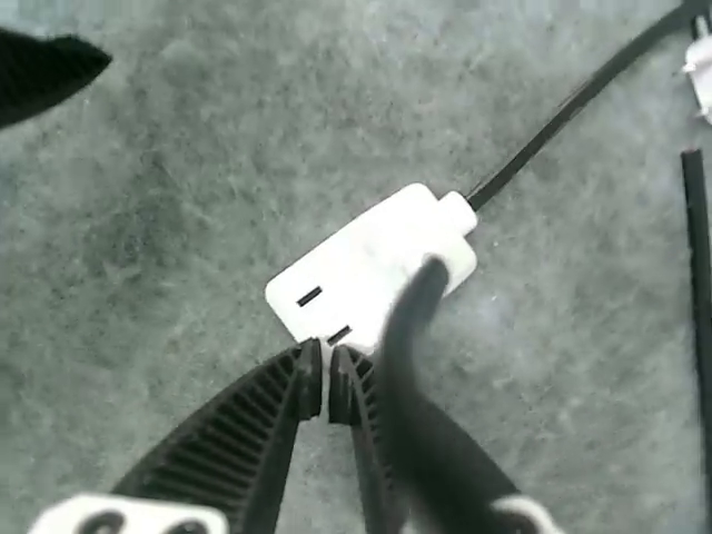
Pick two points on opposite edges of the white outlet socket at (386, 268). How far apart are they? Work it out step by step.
Real size ≈ 6.6 cm
Opposite edges: (294, 337), (470, 207)
Size in the image = √((470 − 294)² + (337 − 207)²) = 219 px
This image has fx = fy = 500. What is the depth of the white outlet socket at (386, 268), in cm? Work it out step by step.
Depth = focal length × real size / size in the image = 500 × 6.6 / 219 = 15.1 cm
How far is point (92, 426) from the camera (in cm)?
13.7
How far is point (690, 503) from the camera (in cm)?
15.6
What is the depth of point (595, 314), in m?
0.158
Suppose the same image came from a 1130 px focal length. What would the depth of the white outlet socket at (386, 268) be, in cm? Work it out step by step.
Depth = focal length × real size / size in the image = 1130 × 6.6 / 219 = 34.1 cm
